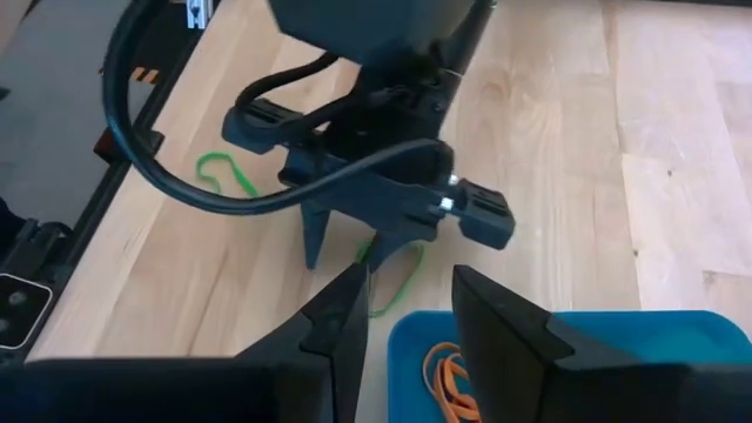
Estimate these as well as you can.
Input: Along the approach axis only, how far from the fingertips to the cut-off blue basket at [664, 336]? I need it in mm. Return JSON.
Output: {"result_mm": 87}
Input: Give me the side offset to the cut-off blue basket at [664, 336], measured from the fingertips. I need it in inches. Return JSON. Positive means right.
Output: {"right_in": 6.2}
